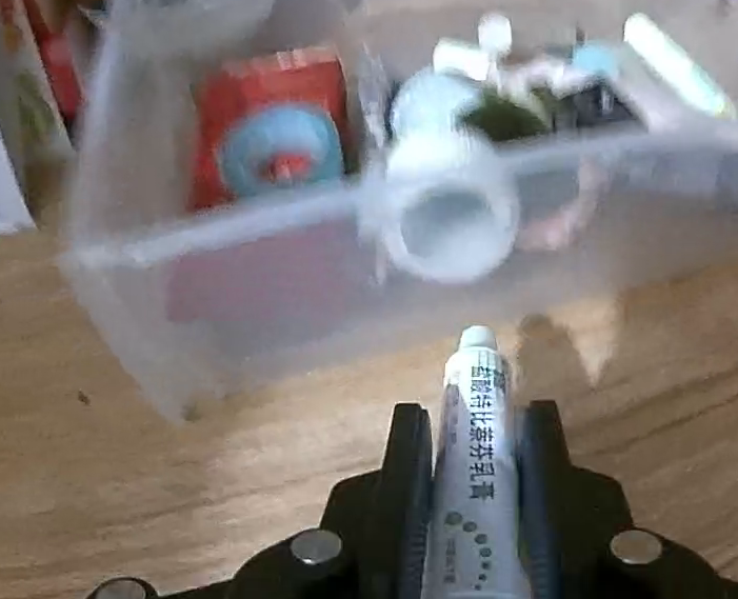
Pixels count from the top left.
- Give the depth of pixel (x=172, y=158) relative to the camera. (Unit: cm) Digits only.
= 23.9
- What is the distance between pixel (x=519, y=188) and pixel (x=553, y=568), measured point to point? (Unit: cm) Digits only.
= 9.6
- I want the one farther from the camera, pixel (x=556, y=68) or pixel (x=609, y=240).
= pixel (x=556, y=68)
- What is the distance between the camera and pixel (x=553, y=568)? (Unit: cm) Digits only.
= 7.4
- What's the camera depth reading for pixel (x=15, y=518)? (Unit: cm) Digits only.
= 17.4
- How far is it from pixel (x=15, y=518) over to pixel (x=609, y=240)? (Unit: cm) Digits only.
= 20.2
